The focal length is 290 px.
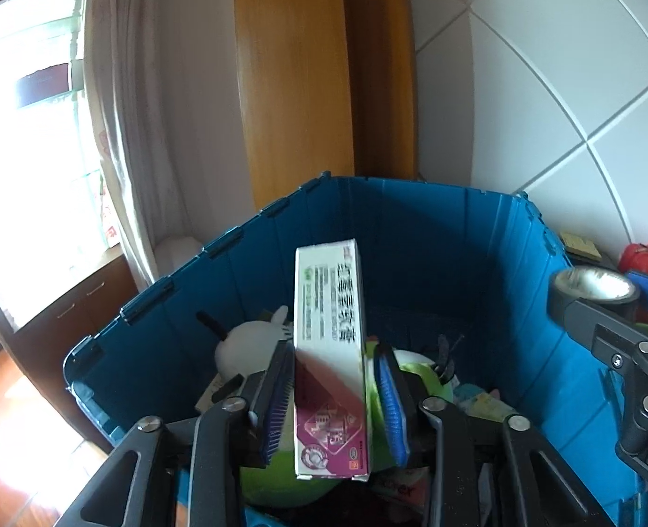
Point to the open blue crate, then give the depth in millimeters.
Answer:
(433, 216), 534 millimeters

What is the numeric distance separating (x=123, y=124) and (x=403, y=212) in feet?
3.05

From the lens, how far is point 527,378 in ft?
0.81

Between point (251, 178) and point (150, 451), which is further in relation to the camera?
point (251, 178)

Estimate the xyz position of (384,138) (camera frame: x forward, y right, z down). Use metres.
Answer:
(0.581, 0.129, -0.275)

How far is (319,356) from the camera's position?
0.352 ft

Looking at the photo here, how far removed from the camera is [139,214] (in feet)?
2.79

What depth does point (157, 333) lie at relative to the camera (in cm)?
23.4

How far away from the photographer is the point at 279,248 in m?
0.42

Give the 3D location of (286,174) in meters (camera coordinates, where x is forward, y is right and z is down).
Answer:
(0.690, -0.095, -0.220)

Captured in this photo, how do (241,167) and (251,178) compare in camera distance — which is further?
(241,167)

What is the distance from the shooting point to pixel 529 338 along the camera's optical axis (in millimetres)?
277

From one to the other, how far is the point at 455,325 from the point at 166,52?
1.46 meters

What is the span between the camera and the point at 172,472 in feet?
0.18

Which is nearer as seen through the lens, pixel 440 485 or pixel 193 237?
pixel 440 485

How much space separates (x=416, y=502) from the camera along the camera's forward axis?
168 millimetres

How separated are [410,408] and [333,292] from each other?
2.24 inches

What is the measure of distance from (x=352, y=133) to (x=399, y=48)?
222mm
